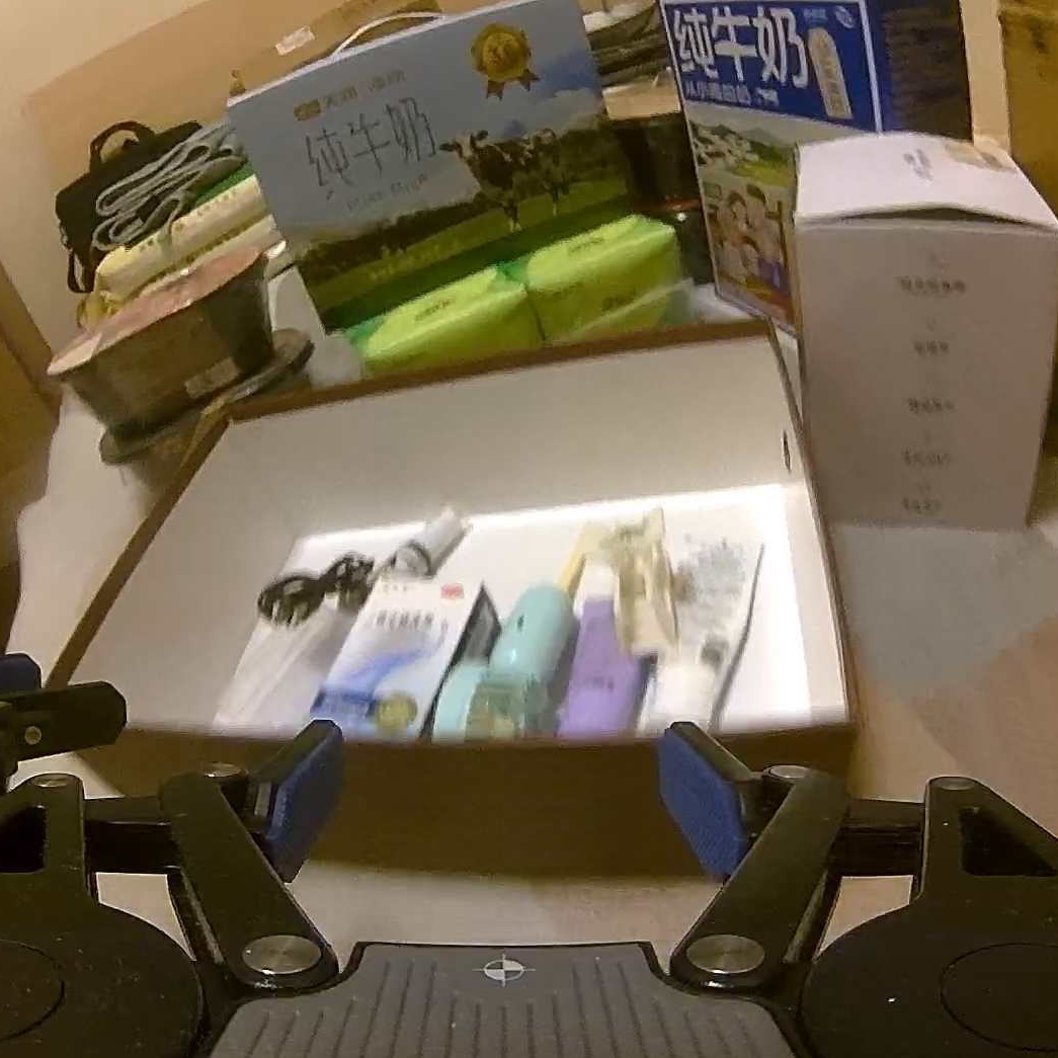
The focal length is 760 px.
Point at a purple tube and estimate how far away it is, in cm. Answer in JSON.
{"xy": [607, 678], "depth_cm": 35.2}
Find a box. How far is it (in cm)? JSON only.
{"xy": [928, 249], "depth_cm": 27.9}
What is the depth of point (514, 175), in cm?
53.4
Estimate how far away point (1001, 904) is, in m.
0.056
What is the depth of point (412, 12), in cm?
118.4
